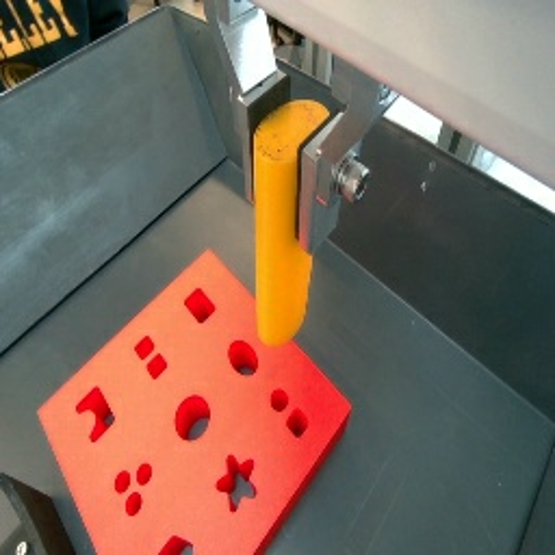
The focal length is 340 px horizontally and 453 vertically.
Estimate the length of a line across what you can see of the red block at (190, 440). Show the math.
Actual size ≈ 23.0 cm
Opposite edges: (104, 348), (274, 530)
Size in the image = sqrt((274 - 104)^2 + (530 - 348)^2) = 249 px
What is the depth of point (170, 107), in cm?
54.3
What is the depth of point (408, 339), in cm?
41.8
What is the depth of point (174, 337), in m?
0.38
